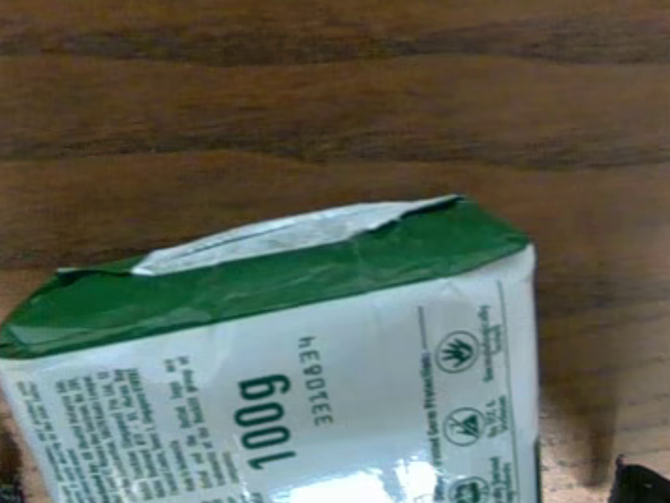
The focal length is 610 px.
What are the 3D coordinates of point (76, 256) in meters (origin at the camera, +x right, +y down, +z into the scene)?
(-0.035, 0.001, 0.081)

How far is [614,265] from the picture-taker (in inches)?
3.50

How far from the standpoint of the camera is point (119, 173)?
0.078 meters

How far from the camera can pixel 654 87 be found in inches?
3.23

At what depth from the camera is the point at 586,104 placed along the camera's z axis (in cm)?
8.2

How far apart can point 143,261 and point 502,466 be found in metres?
0.050

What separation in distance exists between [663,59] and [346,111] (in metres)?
0.041

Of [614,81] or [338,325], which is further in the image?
[614,81]

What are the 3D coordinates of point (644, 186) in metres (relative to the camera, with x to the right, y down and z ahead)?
(0.042, -0.009, 0.086)

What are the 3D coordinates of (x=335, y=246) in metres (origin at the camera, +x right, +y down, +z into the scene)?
(0.000, 0.000, 0.069)

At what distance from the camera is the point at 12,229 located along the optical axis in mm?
79

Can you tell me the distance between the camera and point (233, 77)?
0.251 feet

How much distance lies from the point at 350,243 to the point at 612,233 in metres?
0.041

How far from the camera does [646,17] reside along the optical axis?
0.079m

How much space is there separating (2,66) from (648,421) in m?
0.106

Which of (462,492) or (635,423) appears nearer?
(462,492)

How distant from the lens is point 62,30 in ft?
0.239

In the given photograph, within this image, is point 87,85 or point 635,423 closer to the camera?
point 87,85

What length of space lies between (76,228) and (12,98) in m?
0.018

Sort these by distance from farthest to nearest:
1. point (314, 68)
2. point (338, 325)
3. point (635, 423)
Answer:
point (635, 423)
point (314, 68)
point (338, 325)

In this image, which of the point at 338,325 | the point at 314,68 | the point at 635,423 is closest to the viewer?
the point at 338,325

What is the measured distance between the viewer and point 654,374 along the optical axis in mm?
95
